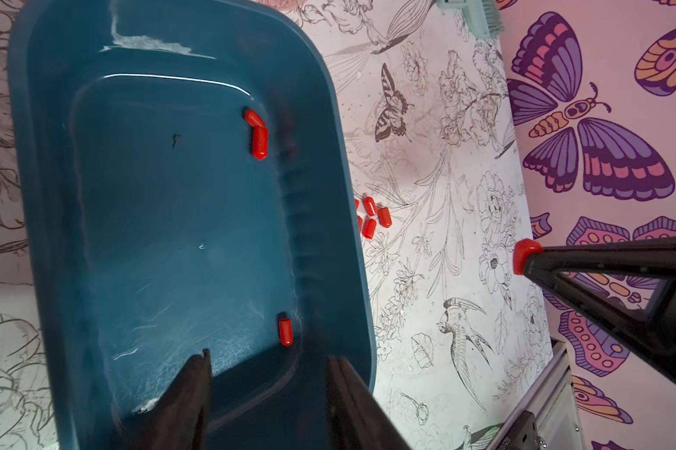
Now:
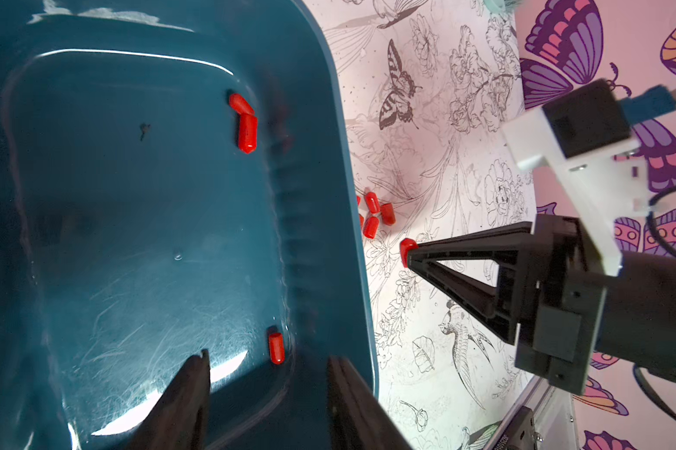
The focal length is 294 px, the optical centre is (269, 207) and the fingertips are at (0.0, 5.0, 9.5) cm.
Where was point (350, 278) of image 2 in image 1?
[351, 274]
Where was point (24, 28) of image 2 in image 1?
[94, 57]
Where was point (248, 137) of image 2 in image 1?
[261, 146]
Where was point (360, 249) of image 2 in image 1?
[359, 248]
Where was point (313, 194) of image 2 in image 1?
[316, 196]
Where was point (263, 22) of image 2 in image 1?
[271, 51]
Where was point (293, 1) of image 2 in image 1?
[297, 33]
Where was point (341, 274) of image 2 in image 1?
[342, 270]
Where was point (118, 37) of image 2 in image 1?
[158, 64]
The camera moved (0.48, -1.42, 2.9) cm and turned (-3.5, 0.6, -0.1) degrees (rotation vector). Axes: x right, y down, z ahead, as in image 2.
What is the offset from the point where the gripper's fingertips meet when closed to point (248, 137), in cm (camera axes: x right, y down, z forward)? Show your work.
In image 1: (261, 146)
Lens distortion: small, but non-square pixels can throw off triangulation
Depth by eye ≈ 18.9 cm
Right of the camera ≈ -1.3 cm
Down from the camera ≈ -4.3 cm
From the fingertips = (right, down, depth) - fingertips = (-1.3, -4.3, 18.9) - (0.0, 5.0, 9.5) = (-1.3, -9.3, 9.4) cm
Between the fingers? no
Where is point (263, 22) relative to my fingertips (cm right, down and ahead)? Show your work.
In image 1: (271, 51)
Lens distortion: small
With the camera's turn undone = (271, 51) rotated by (3.5, -0.6, 0.1) degrees = (268, 27)
Shift in x = 268 - 263 = 5 px, too small to triangulate
Depth by eye ≈ 15.3 cm
Right of the camera ≈ -0.3 cm
Down from the camera ≈ -9.1 cm
From the fingertips = (right, down, depth) - fingertips = (-0.3, -9.1, 15.3) - (0.0, 5.0, 9.5) = (-0.3, -14.1, 5.8) cm
Between the fingers? no
